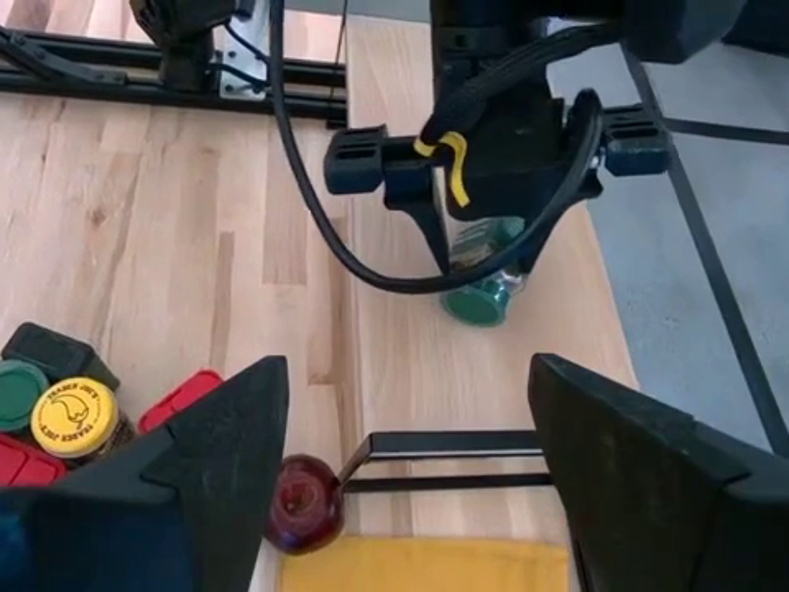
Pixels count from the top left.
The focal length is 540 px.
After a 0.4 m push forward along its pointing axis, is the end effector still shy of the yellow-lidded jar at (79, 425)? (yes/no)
no
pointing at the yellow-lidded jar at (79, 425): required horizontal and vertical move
left by 0.188 m and down by 0.139 m
